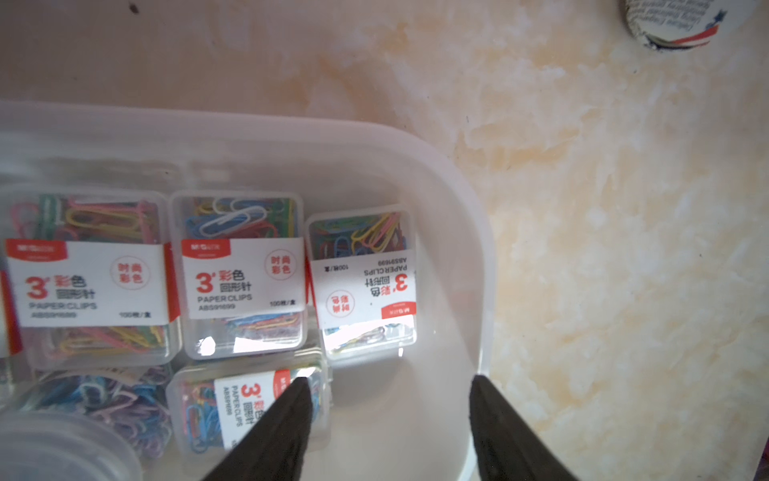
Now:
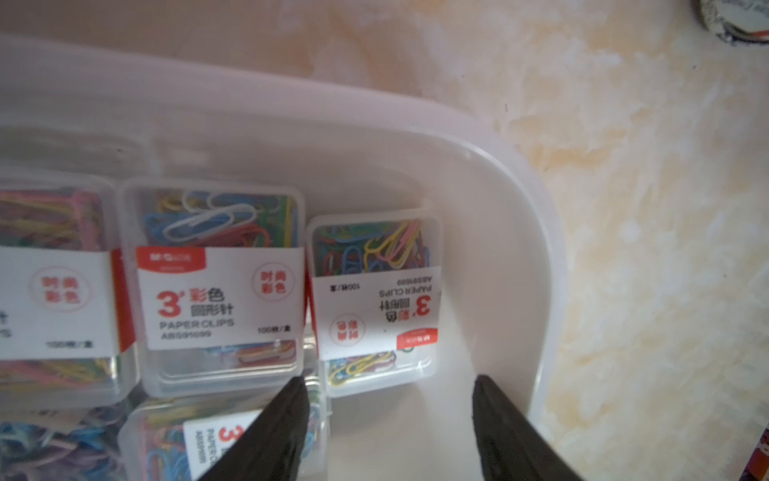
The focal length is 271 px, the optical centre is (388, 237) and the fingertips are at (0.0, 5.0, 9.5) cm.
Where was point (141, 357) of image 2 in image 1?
[183, 327]
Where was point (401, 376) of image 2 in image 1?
[390, 347]
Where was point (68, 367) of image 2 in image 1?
[132, 335]
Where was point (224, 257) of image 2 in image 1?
[243, 246]
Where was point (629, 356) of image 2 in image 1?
[613, 334]
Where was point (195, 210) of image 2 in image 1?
[222, 212]
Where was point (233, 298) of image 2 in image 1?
[251, 277]
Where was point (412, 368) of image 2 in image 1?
[399, 339]
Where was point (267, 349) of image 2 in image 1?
[278, 320]
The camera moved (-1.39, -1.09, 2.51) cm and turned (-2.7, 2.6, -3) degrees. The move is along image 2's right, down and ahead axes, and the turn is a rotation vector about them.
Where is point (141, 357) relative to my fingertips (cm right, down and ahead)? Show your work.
Same point in image 1: (183, 327)
Lens distortion: small
Corrected for the turn = (183, 327) rotated by (2.7, -2.6, 3) degrees = (162, 305)
Parallax in y = 305 - 357 = -52 px
Pixels from centre = 305 - 237 = 68 px
Depth = (focal length × move down - pixels from centre × move ahead) / parallax = (271 × (-1.09) - 68 × 2.51) / (-52) = (-295.39 - 170.68) / (-52) = -466.07 / (-52) = 9.0 cm
Right of the camera ≈ -8.2 cm
Down from the camera ≈ 3.7 cm
From the fingertips = (right, down, depth) - fingertips = (-8.2, 3.7, 9.0) - (0.0, 5.0, 9.5) = (-8.2, -1.3, -0.5) cm
Between the fingers? no
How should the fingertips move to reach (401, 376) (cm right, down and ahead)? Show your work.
Same point in image 1: (390, 347)
Lens distortion: small
Corrected for the turn = (390, 347) rotated by (2.7, -2.6, 3) degrees = (372, 332)
Parallax in y = 332 - 376 = -44 px
Pixels from centre = 332 - 237 = 95 px
Depth = (focal length × move down - pixels from centre × move ahead) / parallax = (271 × (-1.09) - 95 × 2.51) / (-44) = (-295.39 - 238.45) / (-44) = -533.84 / (-44) = 12.1 cm
Right of the camera ≈ 0.6 cm
Down from the camera ≈ 5.8 cm
From the fingertips = (right, down, depth) - fingertips = (0.6, 5.8, 12.1) - (0.0, 5.0, 9.5) = (0.6, 0.8, 2.6) cm
Between the fingers? no
